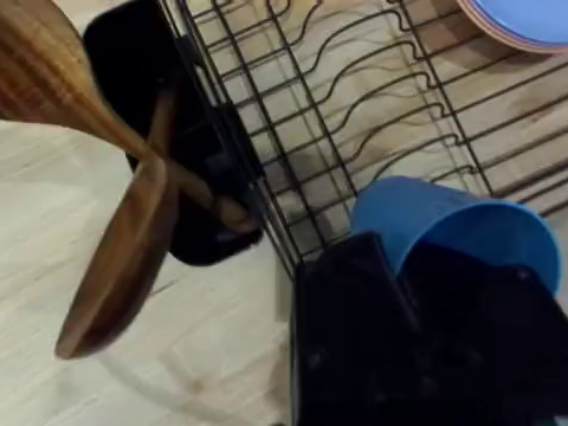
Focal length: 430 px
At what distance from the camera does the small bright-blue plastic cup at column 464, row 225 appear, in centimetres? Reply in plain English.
It's about 20.8 cm away.
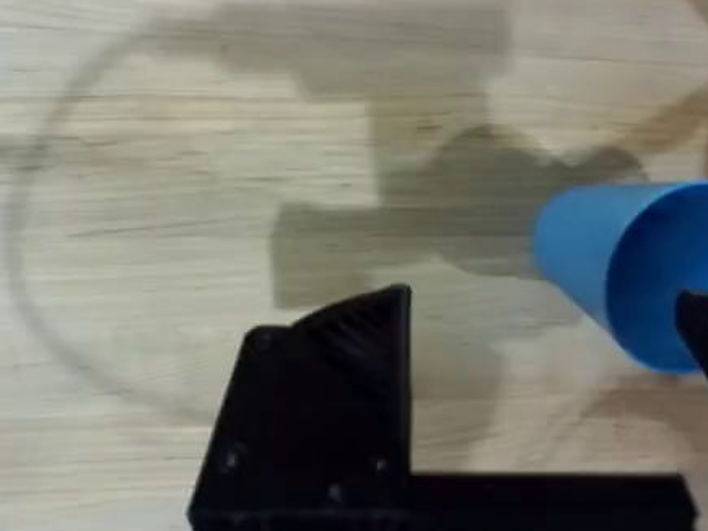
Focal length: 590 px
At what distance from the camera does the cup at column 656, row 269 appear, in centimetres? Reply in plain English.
It's about 27.4 cm away.
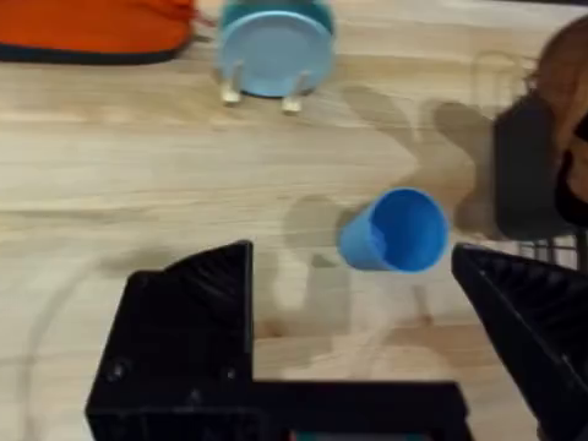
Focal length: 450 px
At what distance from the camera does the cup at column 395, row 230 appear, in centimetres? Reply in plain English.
It's about 47.3 cm away.
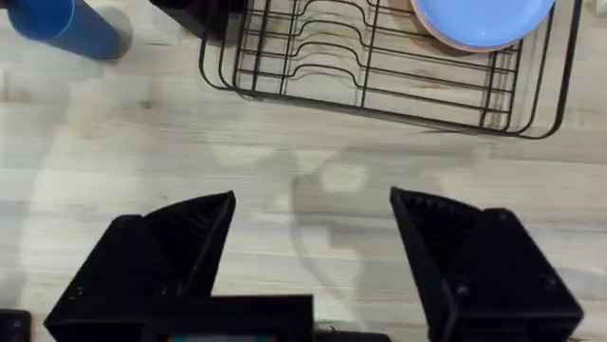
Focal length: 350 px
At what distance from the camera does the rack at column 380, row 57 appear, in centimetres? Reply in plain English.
It's about 47.1 cm away.
